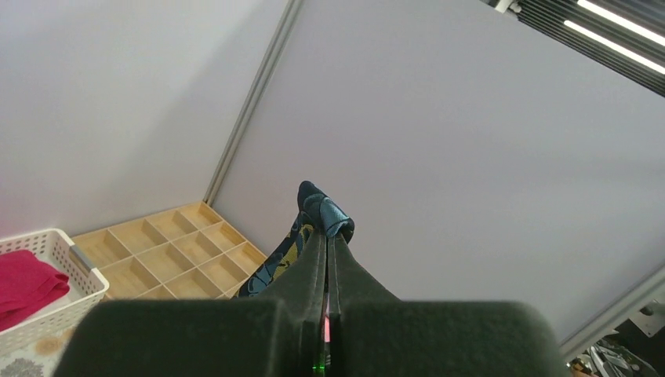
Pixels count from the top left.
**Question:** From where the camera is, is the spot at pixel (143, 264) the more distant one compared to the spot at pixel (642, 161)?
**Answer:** Yes.

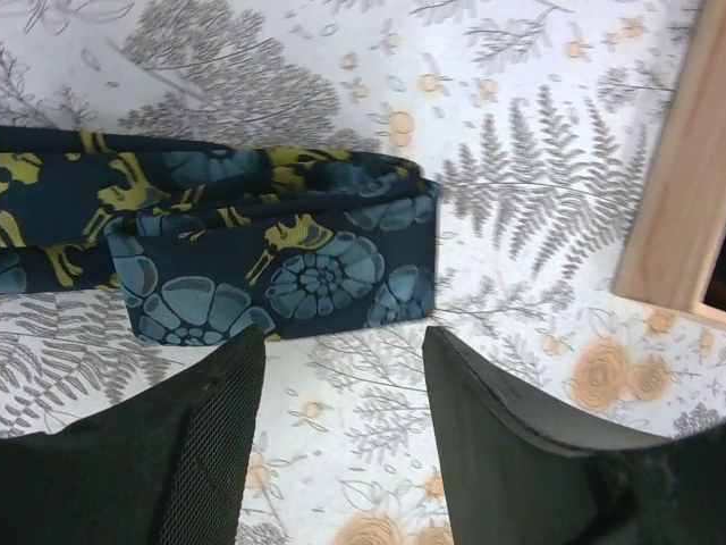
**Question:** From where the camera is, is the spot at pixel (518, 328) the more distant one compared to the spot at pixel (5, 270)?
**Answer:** Yes.

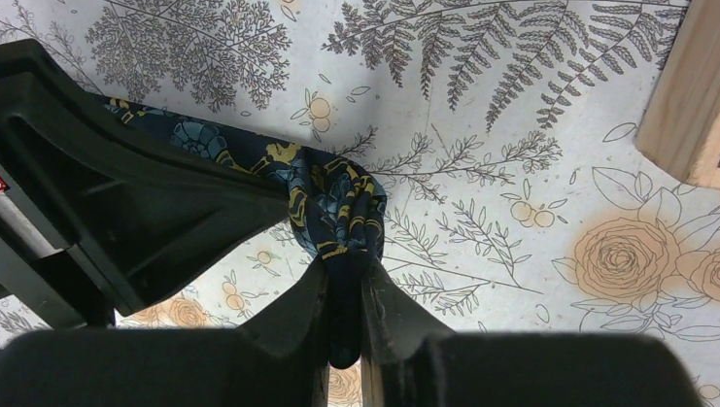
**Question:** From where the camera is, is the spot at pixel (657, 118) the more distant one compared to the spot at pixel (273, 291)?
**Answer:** No.

